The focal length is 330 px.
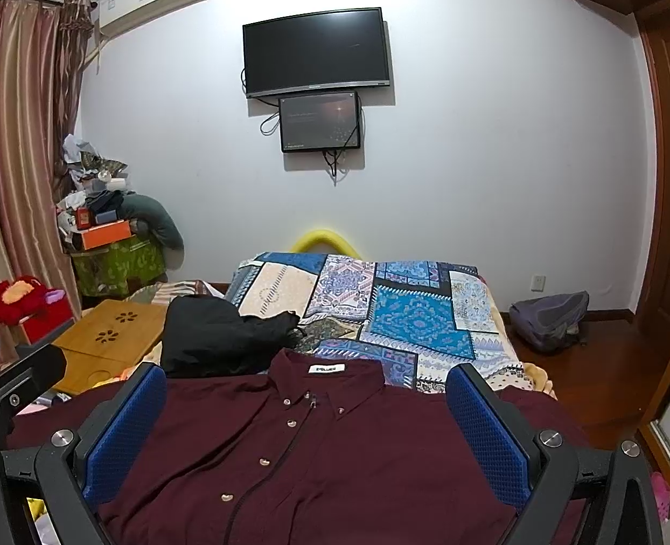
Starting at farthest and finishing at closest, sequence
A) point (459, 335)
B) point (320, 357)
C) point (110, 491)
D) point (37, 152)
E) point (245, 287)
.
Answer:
1. point (37, 152)
2. point (245, 287)
3. point (459, 335)
4. point (320, 357)
5. point (110, 491)

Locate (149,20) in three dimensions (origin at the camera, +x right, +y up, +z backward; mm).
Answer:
(-1108, 1602, -1395)

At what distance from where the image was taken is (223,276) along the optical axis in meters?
1.919

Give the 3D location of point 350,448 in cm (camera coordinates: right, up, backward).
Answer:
(2.5, -22.8, -39.1)

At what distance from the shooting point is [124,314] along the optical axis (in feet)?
3.155

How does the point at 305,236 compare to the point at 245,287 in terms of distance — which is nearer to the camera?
the point at 245,287

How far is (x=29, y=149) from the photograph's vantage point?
1.198 meters

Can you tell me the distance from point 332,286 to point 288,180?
3.029ft

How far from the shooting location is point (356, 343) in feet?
2.128

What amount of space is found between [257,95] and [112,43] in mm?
1255

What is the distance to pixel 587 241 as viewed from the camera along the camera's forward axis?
1547 mm

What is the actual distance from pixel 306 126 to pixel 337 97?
20.9 centimetres

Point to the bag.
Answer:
[550,319]

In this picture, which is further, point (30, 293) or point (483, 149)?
point (483, 149)

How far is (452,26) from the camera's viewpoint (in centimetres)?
128.2

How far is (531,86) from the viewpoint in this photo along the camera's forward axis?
52.22 inches

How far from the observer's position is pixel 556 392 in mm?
1177

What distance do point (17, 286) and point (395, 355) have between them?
1371 mm
